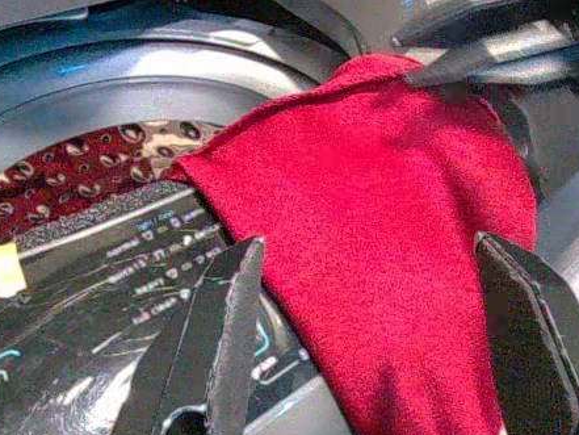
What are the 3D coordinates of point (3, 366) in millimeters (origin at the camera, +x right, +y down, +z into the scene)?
(-77, 40, 148)

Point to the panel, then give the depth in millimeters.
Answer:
(47, 331), 155 millimeters

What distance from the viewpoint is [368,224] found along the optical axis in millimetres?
190

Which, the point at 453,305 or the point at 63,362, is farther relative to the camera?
the point at 453,305

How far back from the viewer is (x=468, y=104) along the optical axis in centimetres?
21.0

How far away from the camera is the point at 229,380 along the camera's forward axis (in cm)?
8.1

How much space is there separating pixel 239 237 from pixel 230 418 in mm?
99

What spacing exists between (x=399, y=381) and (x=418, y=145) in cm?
8.9

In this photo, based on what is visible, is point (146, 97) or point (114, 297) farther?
point (146, 97)

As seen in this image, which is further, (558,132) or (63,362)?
(558,132)

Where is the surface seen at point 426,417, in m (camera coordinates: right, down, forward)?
(0.042, 0.062, 0.167)

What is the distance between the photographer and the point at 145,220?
0.594 feet

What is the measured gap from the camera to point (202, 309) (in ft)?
0.28

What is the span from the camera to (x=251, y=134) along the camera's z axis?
0.20 metres

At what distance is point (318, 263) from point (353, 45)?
255mm

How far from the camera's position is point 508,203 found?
190mm

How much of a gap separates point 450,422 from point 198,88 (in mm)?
413

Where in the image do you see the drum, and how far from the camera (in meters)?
(75,167), 0.527 meters

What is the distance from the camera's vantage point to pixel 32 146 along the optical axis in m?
0.49
